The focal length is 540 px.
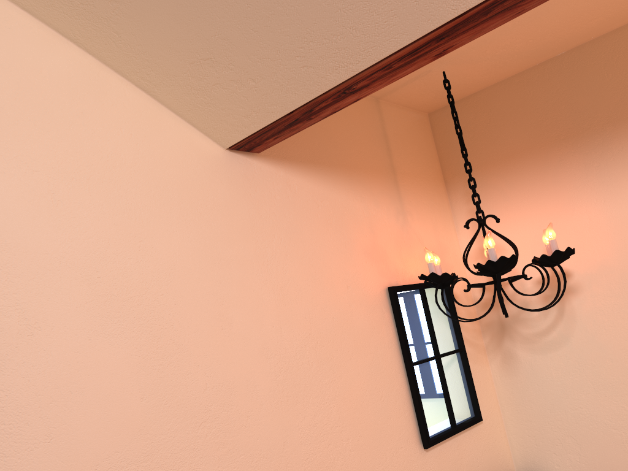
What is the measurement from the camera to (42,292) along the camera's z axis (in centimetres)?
127

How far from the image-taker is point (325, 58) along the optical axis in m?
1.37

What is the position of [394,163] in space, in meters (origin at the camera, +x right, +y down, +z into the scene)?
(0.37, -0.42, 2.46)

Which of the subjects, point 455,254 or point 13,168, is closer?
point 13,168

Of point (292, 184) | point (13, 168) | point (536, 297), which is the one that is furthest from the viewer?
point (536, 297)

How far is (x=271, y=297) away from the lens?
175cm

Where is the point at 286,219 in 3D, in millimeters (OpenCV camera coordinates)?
(-95, -130, 1887)

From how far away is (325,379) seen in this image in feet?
6.04

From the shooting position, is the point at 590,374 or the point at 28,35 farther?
the point at 590,374

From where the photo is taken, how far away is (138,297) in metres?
1.43

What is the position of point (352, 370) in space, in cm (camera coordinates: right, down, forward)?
(14, 40, 194)

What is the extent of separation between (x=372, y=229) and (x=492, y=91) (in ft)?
3.15

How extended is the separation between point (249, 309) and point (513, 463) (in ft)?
5.42

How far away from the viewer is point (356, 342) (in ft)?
6.51

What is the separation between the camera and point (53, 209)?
4.37 feet

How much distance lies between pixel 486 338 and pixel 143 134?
184 centimetres

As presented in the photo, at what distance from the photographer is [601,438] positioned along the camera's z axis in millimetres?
2279

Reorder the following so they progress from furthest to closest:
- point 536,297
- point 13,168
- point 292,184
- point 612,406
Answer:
point 536,297
point 612,406
point 292,184
point 13,168

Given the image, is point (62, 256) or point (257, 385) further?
point (257, 385)

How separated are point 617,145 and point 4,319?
2.22 metres

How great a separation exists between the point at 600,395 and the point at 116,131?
2116 millimetres

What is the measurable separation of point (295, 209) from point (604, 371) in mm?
1455

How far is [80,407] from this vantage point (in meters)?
1.27
